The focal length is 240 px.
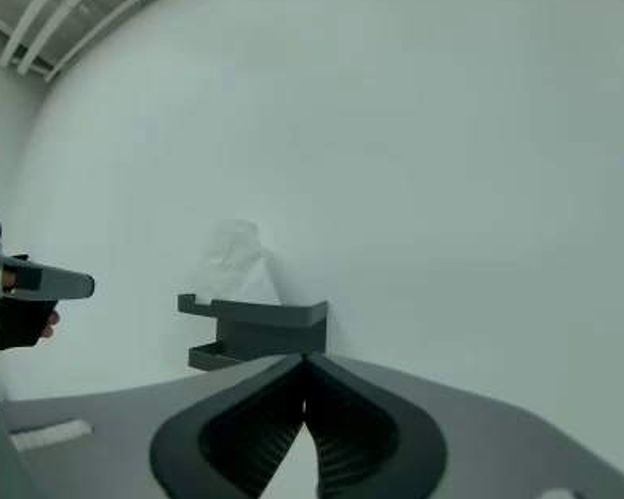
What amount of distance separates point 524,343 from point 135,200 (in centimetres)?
74.5

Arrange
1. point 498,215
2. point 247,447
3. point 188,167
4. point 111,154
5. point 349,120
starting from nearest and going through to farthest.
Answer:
1. point 247,447
2. point 498,215
3. point 349,120
4. point 188,167
5. point 111,154

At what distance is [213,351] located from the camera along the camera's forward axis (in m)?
0.349

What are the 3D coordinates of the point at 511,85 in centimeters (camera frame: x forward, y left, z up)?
(27.5, -32.1, 26.1)

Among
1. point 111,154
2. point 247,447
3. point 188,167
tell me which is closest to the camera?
point 247,447

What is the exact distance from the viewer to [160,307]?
0.408m

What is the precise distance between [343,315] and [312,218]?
0.476 ft

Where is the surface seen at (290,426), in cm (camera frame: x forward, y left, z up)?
(9.5, 1.0, -7.9)

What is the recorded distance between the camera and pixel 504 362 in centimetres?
25.8

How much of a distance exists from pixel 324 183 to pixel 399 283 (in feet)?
0.584

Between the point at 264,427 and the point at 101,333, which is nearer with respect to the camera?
the point at 264,427

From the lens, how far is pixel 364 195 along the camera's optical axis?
0.330 m

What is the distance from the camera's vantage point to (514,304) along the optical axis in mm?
263

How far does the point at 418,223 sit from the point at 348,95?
237 millimetres

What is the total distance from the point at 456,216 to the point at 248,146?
1.133ft

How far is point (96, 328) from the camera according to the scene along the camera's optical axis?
18.27 inches

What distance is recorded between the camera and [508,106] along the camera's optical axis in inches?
10.89

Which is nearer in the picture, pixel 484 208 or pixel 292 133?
pixel 484 208

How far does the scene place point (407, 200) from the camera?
313 millimetres

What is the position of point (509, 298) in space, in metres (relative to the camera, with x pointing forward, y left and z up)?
(0.265, -0.260, -0.066)

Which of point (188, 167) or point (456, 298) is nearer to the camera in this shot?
point (456, 298)

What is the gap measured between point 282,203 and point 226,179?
0.389 feet

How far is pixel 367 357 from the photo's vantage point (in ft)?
1.028
